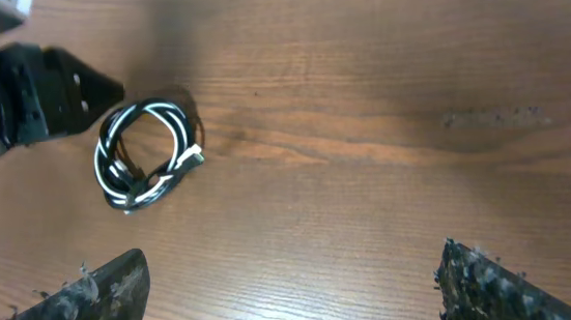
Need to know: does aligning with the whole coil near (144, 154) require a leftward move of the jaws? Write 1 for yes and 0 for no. 1
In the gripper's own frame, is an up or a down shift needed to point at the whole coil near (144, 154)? Move the gripper down.
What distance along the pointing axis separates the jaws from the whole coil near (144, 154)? Around 267 millimeters forward.
